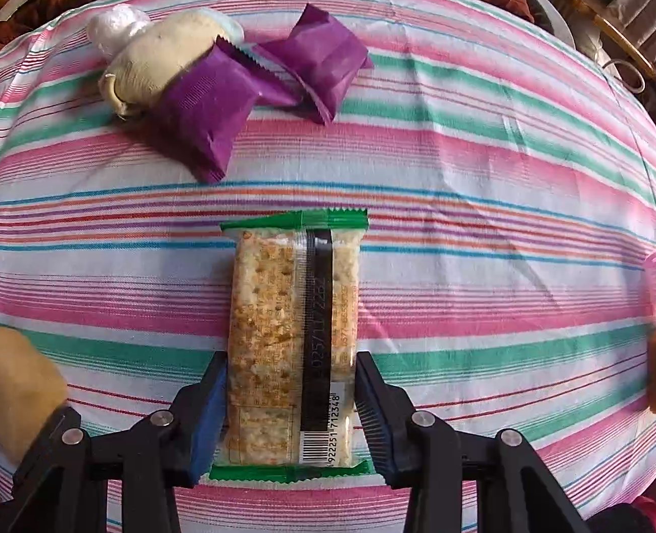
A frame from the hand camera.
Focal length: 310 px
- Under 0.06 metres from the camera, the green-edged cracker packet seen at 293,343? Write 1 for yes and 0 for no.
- 0
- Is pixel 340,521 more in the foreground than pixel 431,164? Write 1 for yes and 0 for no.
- 1
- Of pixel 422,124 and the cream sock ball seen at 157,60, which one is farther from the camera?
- Pixel 422,124.
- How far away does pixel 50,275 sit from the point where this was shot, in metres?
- Approx. 0.114 metres.
